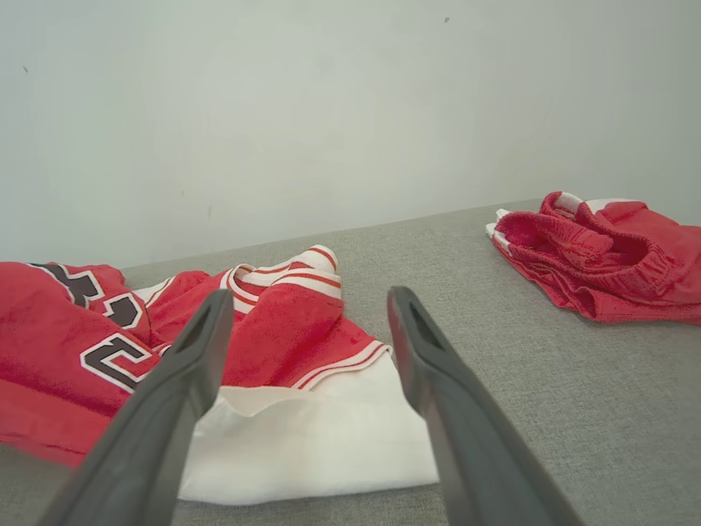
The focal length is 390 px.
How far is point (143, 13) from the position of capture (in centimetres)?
49.3

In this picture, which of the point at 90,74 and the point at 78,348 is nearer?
the point at 78,348

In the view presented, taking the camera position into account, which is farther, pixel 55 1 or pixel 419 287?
pixel 55 1

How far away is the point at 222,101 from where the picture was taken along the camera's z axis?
0.547m

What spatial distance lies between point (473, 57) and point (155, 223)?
0.532 meters

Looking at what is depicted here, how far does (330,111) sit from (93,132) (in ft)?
1.133

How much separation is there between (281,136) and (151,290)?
0.320 m

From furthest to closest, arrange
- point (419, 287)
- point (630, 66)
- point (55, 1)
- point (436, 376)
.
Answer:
point (630, 66)
point (55, 1)
point (419, 287)
point (436, 376)

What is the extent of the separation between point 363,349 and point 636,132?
24.81 inches

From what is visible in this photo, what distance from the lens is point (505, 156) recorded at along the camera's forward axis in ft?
2.042

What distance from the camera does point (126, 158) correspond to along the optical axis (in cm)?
56.4

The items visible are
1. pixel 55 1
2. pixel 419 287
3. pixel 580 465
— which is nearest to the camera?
pixel 580 465

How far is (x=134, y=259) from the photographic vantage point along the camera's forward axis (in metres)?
0.628

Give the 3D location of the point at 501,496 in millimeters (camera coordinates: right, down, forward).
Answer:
(23, 36, 58)

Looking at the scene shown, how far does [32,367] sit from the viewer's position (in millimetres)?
189

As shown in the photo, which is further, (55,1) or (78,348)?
(55,1)

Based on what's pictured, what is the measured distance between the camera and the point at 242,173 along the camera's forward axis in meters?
0.591

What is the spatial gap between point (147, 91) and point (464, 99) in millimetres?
447

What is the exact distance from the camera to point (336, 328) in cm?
26.2

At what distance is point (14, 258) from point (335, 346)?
0.664 m

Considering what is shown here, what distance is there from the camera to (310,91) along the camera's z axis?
1.820 ft

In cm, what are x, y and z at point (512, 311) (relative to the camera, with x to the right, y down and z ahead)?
(11.2, 3.4, 27.6)

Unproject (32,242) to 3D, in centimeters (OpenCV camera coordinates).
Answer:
(-52.4, -3.5, 59.8)
